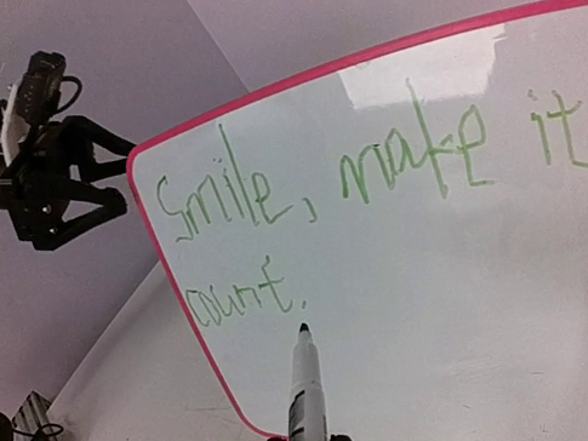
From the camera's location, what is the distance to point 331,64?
0.647 ft

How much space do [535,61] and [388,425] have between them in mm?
259

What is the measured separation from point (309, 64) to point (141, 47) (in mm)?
325

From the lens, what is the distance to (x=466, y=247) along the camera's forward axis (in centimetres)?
20.1

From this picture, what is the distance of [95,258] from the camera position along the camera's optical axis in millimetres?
702

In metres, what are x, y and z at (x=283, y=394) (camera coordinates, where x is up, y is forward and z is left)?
(-0.141, 0.320, 0.010)

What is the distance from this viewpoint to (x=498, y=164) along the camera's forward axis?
0.177 m

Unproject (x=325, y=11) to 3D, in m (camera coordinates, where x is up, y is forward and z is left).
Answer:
(0.344, 0.629, -0.049)

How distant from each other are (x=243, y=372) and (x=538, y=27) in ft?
1.040

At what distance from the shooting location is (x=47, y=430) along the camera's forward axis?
1.805 ft

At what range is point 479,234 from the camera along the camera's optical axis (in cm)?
19.5

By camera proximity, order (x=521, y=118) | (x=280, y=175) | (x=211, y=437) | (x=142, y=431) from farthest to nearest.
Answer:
1. (x=142, y=431)
2. (x=211, y=437)
3. (x=280, y=175)
4. (x=521, y=118)

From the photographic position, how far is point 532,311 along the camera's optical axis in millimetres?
195

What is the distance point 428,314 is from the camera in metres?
0.226

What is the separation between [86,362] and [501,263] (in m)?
0.692

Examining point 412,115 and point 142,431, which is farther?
point 142,431

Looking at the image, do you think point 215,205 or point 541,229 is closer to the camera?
point 541,229

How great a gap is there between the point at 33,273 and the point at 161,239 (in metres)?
0.470

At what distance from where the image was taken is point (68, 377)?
2.195 ft

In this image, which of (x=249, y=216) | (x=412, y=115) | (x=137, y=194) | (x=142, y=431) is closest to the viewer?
(x=412, y=115)

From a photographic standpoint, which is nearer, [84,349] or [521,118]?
[521,118]

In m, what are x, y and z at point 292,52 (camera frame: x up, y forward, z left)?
(0.315, 0.743, 0.004)

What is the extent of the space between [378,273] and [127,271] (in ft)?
2.082
